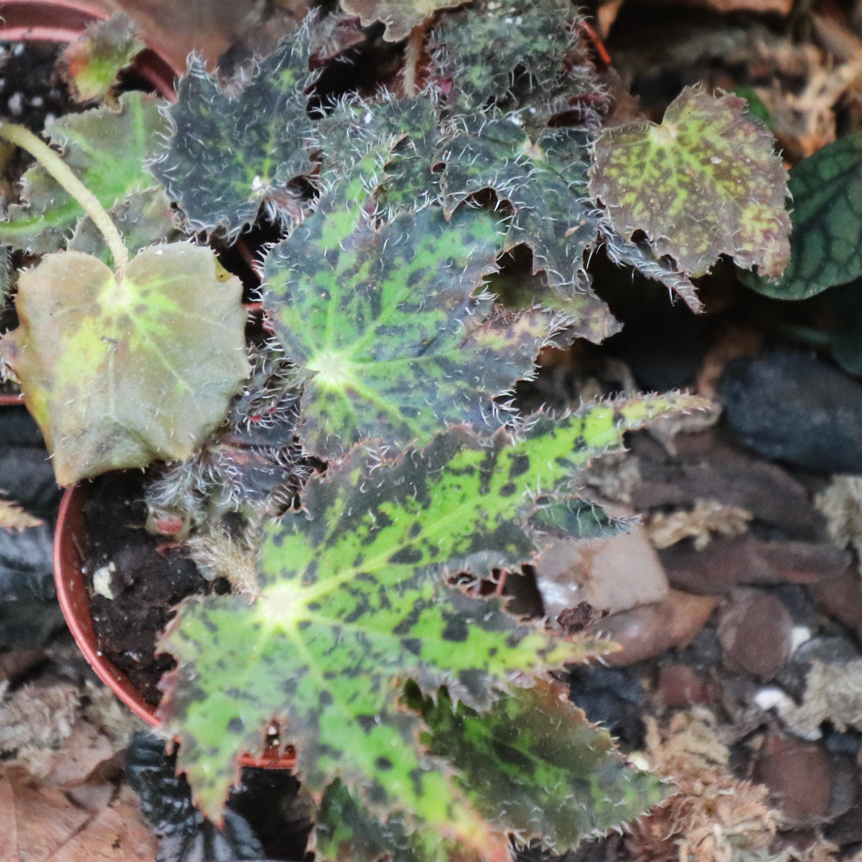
the dark rock @ (x=722, y=482) maximum length:
2.0 inches.
the small stone @ (x=750, y=564) end-to-end length:
1.8 inches.
farther from lens, the dark rock @ (x=722, y=482) or the hairy begonia leaf @ (x=379, y=615):
The dark rock.
the dark green leaf @ (x=395, y=324) camera distance:
9.2 inches.
width across the dark green leaf @ (x=395, y=324):
2.2 inches.
